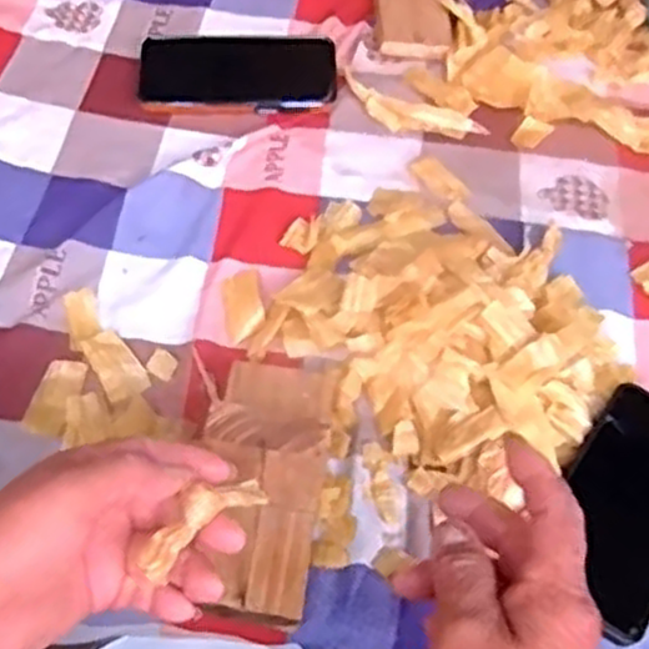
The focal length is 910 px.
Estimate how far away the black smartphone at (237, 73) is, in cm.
76.4
